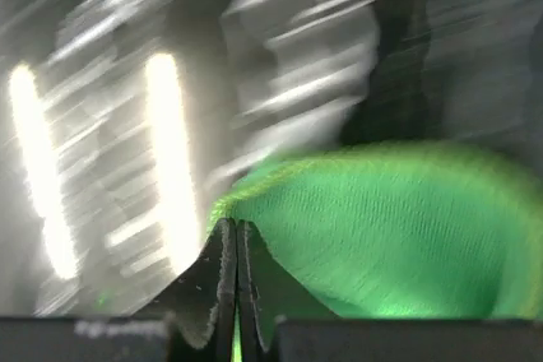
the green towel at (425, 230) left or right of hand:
right
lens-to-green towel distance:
14.4 cm
